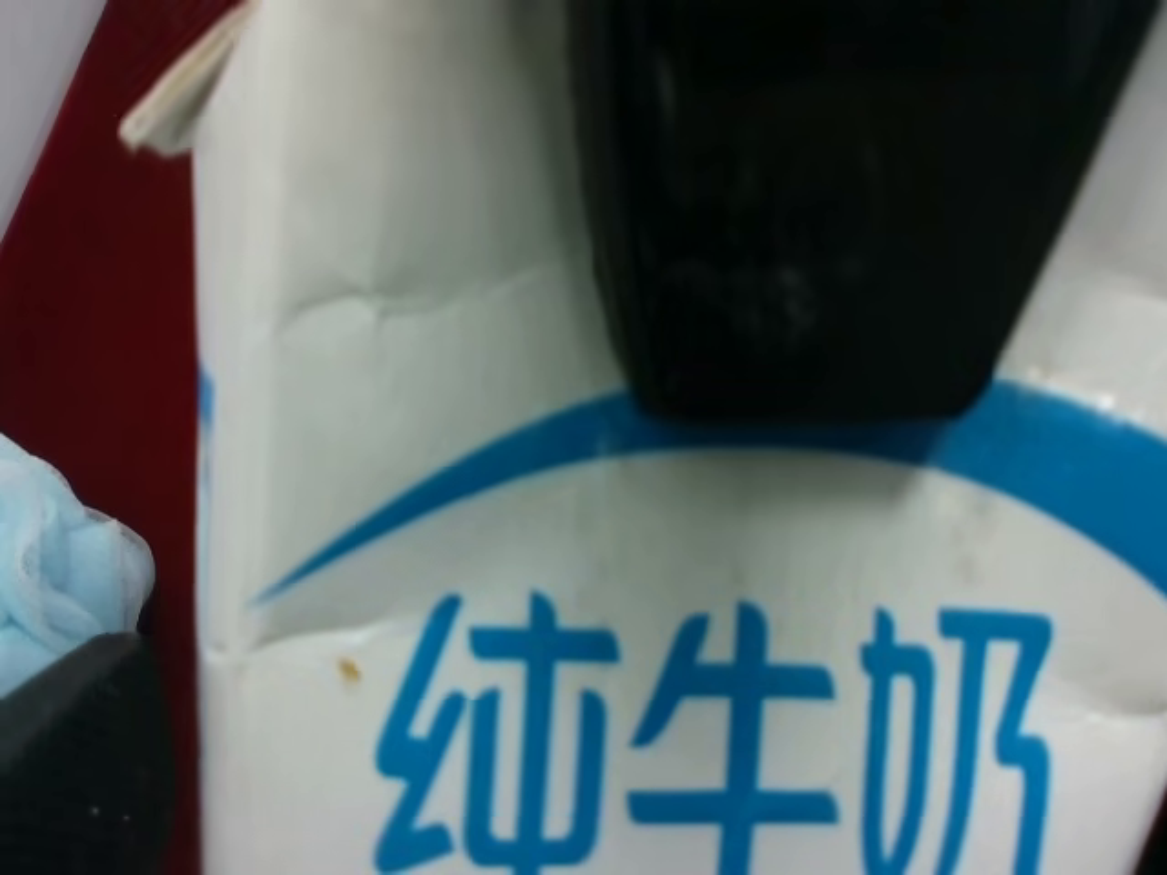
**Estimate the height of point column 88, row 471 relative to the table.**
Relative to the table, the height of point column 88, row 471 is 0 mm.

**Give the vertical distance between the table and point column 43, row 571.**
Point column 43, row 571 is 57 mm above the table.

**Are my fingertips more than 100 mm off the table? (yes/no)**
Yes

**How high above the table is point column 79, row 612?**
Measured up from the table, point column 79, row 612 is at 47 mm.

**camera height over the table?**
The lens's height over the table is 350 mm.

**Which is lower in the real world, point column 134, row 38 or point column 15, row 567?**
Of point column 134, row 38 and point column 15, row 567, point column 134, row 38 is lower.

